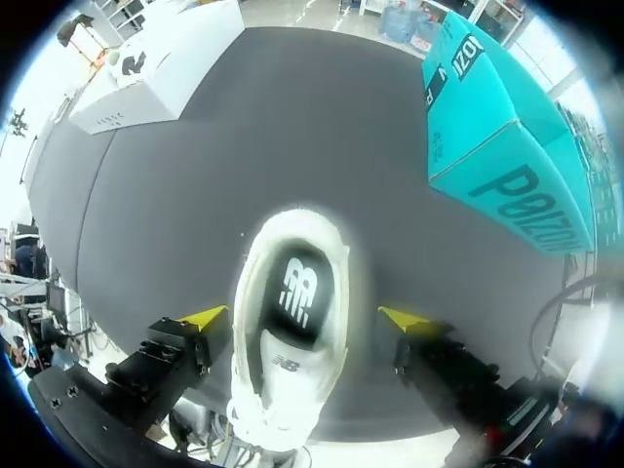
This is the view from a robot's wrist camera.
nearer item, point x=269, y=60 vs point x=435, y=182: point x=435, y=182
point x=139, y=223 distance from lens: 227mm
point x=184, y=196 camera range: 228mm
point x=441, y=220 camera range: 220mm
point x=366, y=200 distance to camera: 223mm
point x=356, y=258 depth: 218mm
